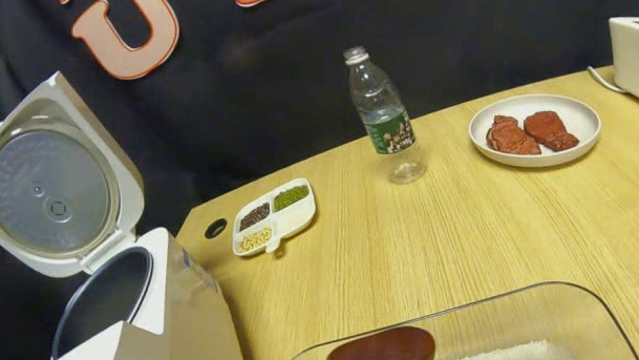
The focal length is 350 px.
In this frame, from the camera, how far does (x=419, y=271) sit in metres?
0.341

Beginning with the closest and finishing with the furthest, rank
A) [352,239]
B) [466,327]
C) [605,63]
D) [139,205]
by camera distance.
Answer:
[466,327], [139,205], [352,239], [605,63]

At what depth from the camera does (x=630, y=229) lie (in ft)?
0.748

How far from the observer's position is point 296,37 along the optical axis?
2.101 ft

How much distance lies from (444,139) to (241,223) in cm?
41.0

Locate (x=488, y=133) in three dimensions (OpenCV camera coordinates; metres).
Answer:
(0.257, -0.088, 0.470)

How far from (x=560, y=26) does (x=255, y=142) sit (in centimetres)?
78.2

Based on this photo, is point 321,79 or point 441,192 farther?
point 321,79

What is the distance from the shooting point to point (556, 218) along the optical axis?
29.7 centimetres

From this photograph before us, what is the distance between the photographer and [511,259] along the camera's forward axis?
0.288 meters

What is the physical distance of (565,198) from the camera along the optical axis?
1.020 ft

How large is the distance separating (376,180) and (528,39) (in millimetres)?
502

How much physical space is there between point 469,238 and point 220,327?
0.311m

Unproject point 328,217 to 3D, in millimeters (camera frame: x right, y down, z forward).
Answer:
(14, 66, 520)

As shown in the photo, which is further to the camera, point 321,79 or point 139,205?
point 321,79

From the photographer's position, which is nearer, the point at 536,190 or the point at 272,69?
the point at 536,190

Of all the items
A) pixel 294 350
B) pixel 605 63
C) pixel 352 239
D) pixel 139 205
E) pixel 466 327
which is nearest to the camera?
pixel 466 327

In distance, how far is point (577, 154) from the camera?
33.2 centimetres

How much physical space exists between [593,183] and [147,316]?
1.695 ft

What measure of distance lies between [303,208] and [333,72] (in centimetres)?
34.2

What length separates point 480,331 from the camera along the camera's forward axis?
0.789ft

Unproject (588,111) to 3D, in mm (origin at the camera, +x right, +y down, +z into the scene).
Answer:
(398, -136, 382)

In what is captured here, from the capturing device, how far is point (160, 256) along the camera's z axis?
1.173 feet
